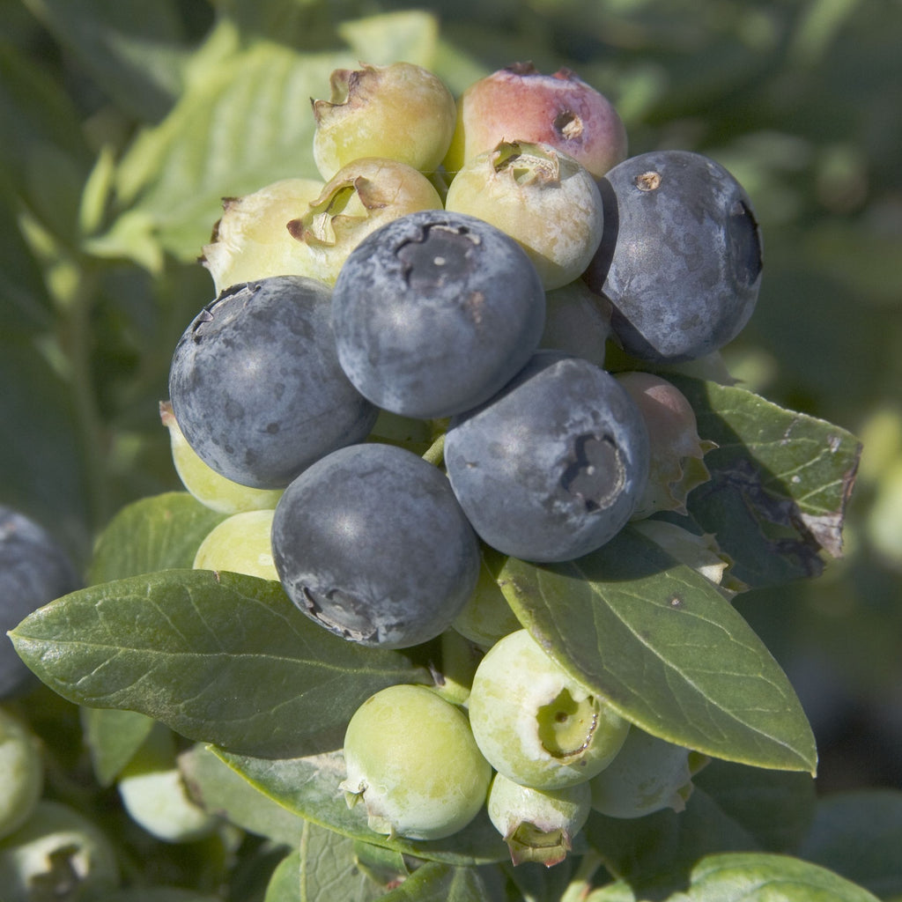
Q: How far is the green leaf seen at (210, 661) from where the picture was taken? Round it. Answer in a sentence.
A: It's roughly 12 cm from the lens.
Q: At what distance from the camera does the cluster of blueberries appear? Round it. Answer in a sentence.
A: It's about 11 cm away.
Q: The blueberry seen at (265, 382) is how far from the camera? Round it. Tell me briefly.
A: Around 12 cm.
